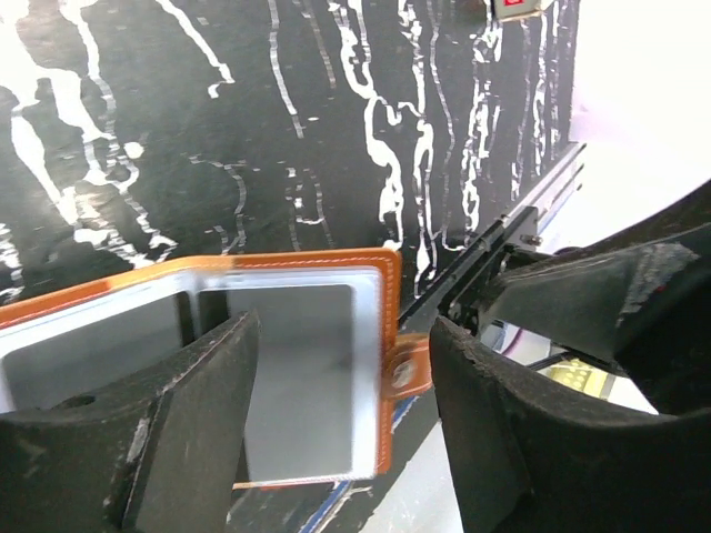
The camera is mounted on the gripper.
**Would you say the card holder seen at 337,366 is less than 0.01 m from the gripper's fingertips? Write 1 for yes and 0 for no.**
0

